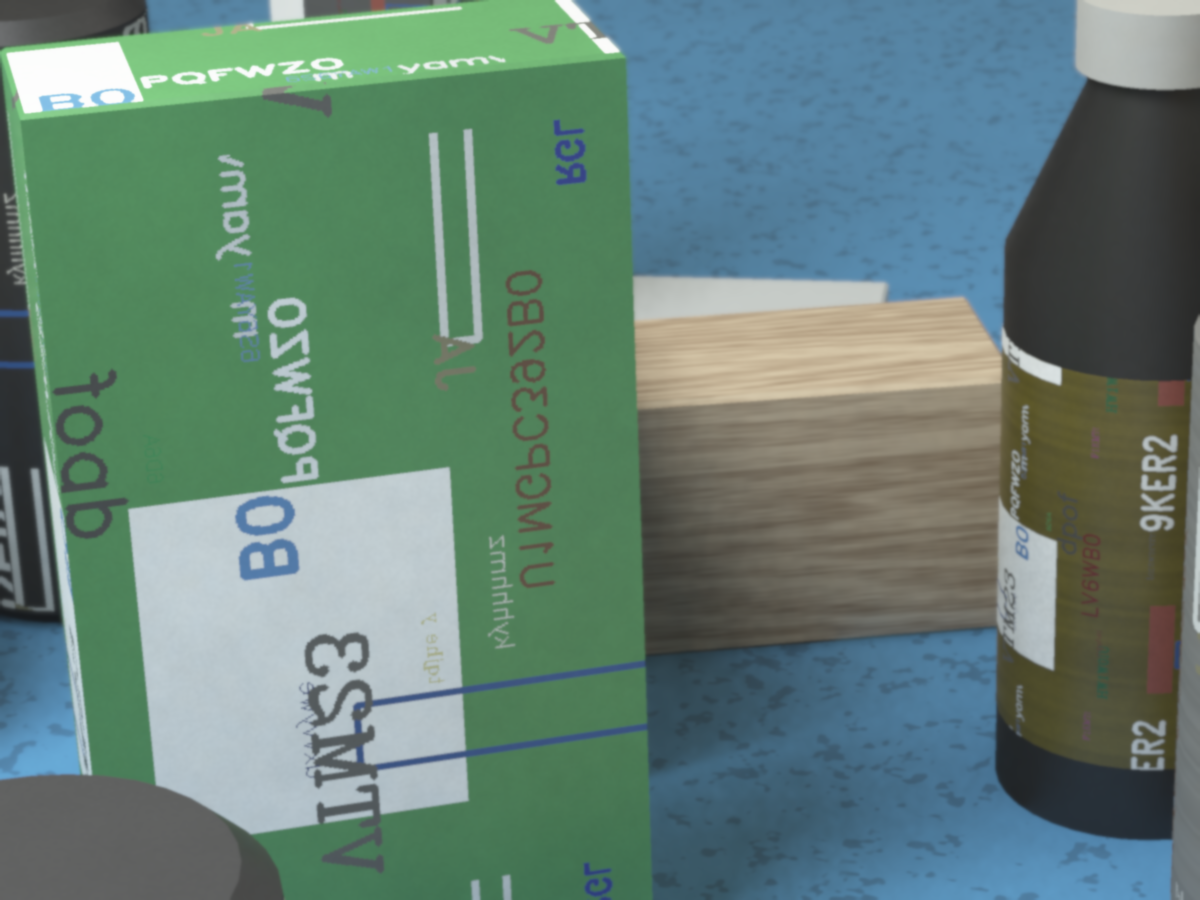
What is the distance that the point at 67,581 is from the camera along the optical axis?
1.647ft

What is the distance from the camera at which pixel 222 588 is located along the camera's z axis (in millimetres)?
499

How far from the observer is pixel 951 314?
26.82 inches

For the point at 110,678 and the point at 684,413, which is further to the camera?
the point at 684,413

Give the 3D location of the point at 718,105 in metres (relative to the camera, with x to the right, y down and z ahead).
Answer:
(0.038, -0.111, 1.023)

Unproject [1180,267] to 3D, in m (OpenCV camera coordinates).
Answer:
(0.100, -0.031, 0.546)

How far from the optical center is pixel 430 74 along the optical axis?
0.48m

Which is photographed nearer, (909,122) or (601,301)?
(601,301)

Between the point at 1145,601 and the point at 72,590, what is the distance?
195 mm

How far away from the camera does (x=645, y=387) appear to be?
649 mm

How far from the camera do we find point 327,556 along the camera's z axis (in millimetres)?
501

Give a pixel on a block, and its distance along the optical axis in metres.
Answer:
[817,475], 0.651 metres

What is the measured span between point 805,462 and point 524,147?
0.595ft

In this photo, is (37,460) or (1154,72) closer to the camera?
(1154,72)

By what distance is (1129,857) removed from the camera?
0.58 m

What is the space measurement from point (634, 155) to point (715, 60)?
10.5 centimetres

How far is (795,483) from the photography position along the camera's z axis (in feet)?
2.14

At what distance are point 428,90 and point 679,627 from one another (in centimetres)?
21.0
